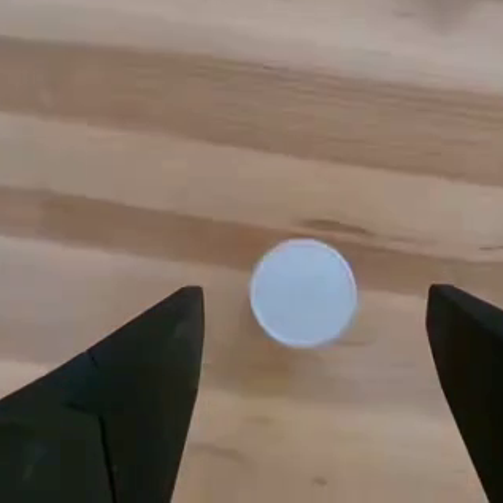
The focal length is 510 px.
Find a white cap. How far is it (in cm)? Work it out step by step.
Pixel: (303, 295)
Edge pixels: (303, 240), (303, 346)
Span in pixels = 346 - 240 = 106 px
True span: about 2.6 cm
Distance from the camera = focal length * true span / span in pixels = 510 * 2.6 / 106 = 12.5 cm
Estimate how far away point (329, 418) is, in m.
0.18
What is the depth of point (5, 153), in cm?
18.8
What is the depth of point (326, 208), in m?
0.19
